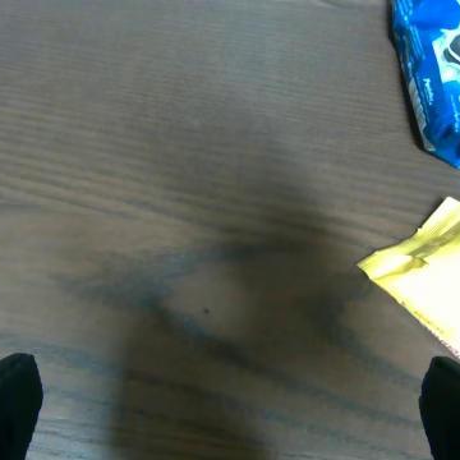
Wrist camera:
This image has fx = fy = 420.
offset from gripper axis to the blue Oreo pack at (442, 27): right by 12.4 centimetres, up by 7.3 centimetres
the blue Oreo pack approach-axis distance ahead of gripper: 19.3 centimetres
